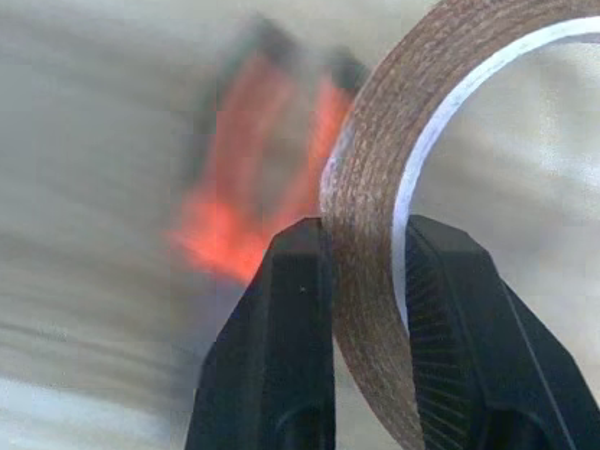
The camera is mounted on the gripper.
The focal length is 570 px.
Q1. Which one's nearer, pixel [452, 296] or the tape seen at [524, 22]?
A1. Pixel [452, 296] sits closer.

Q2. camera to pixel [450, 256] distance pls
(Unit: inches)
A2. Maybe 3 in.

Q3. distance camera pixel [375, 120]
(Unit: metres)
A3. Depth: 0.10 m.

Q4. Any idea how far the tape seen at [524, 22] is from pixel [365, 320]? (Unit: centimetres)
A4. roughly 6 cm

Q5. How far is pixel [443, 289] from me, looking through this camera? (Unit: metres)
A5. It's 0.08 m away.

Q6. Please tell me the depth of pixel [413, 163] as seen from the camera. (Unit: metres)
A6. The depth is 0.10 m.

